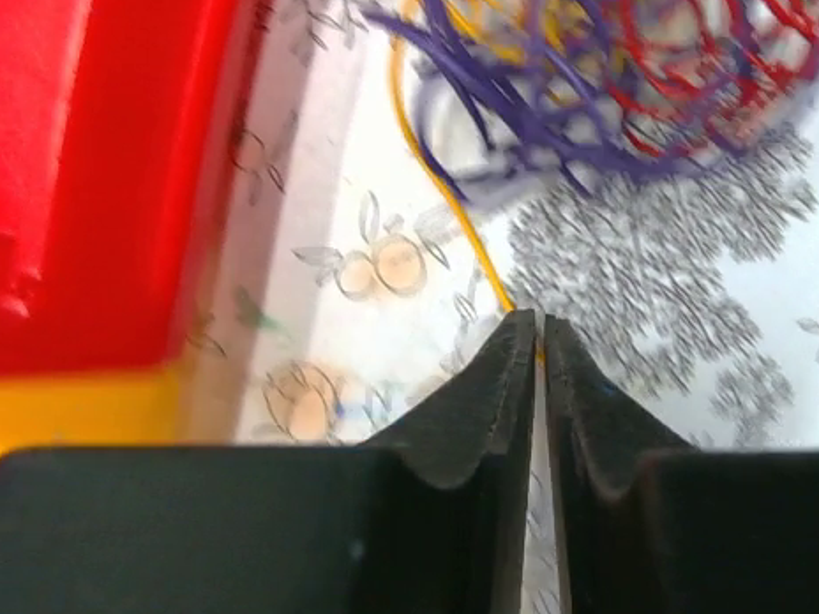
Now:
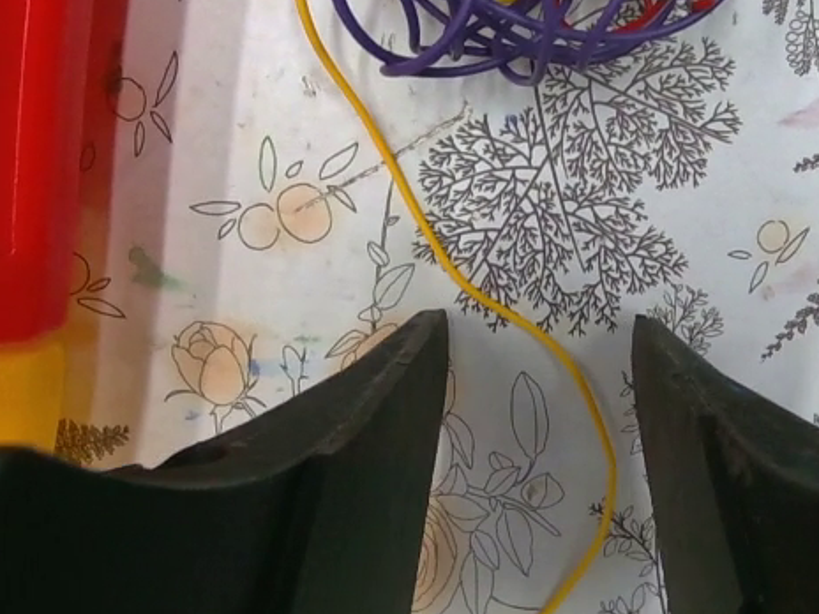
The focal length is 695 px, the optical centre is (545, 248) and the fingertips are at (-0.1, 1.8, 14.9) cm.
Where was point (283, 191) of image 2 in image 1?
[382, 244]
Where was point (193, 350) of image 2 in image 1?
[284, 389]
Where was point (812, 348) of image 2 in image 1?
out of view
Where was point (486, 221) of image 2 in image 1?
[569, 282]
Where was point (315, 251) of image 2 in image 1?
[405, 301]
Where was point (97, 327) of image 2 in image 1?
[198, 362]
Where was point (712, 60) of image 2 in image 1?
[791, 142]
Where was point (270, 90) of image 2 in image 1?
[376, 151]
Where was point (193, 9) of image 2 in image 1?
[314, 75]
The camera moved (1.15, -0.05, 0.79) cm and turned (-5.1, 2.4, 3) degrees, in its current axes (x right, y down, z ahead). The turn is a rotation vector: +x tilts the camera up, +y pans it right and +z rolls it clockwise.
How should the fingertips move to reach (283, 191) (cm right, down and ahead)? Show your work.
Match in image 1: (382, 244)
Lens distortion: small
Corrected for the turn = (382, 244) rotated by (5.1, -2.4, -3) degrees = (349, 191)
Parallax in x = 349 - 283 = 66 px
Pixels from centre = 349 - 545 = -196 px
Depth = (focal length · move right - pixels from centre · move ahead) / parallax = (695 · 1.15 - (-196) · 0.79) / 66 = (799.25 - (-154.84)) / 66 = 954.09 / 66 = 14.5 cm
Right of the camera = (x - centre x) · depth / focal length = (283 - 545) · 14.5 / 695 = -5.5 cm
Down from the camera = (y - centre y) · depth / focal length = (191 - 248) · 14.5 / 695 = -1.2 cm
From the fingertips = (right, down, depth) - fingertips = (-5.5, -1.2, 14.5) - (-0.1, 1.8, 14.9) = (-5.4, -3.0, -0.4) cm
Would the fingertips close on that exact spot? no
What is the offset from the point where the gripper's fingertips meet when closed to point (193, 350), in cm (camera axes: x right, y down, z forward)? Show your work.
Match in image 1: (284, 389)
Lens distortion: small
Corrected for the turn = (284, 389) rotated by (5.1, -2.4, -3) degrees = (261, 342)
Parallax in x = 261 - 193 = 68 px
Pixels from centre = 261 - 545 = -284 px
Depth = (focal length · move right - pixels from centre · move ahead) / parallax = (695 · 1.15 - (-284) · 0.79) / 68 = (799.25 - (-224.36)) / 68 = 1023.61 / 68 = 15.1 cm
Right of the camera = (x - centre x) · depth / focal length = (193 - 545) · 15.1 / 695 = -7.6 cm
Down from the camera = (y - centre y) · depth / focal length = (350 - 248) · 15.1 / 695 = 2.2 cm
From the fingertips = (right, down, depth) - fingertips = (-7.6, 2.2, 15.1) - (-0.1, 1.8, 14.9) = (-7.5, 0.4, 0.2) cm
Would the fingertips close on that exact spot? no
